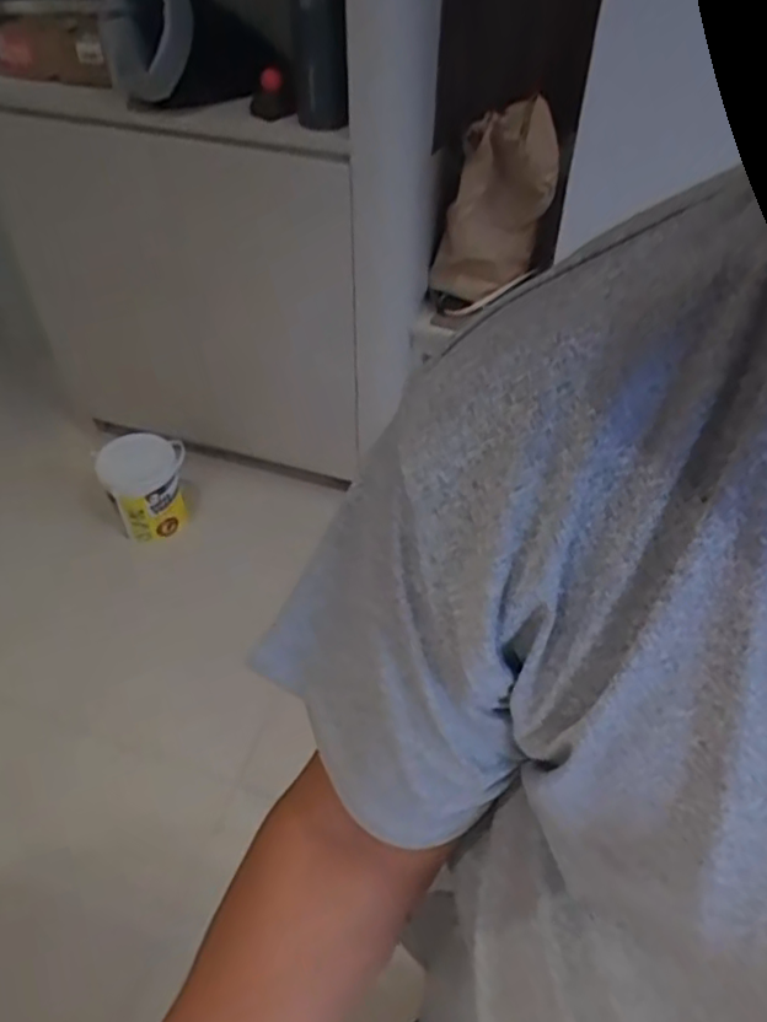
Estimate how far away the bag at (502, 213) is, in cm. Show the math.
Endpoints: (531, 97), (477, 306)
Physical size ~ 40.7 cm
Size in the image = sqrt((531 - 477)**2 + (306 - 97)**2) = 216 px
Focal length ~ 740 px
Depth = focal length * physical size / size in the image = 740 * 40.7 / 216 = 139.4 cm
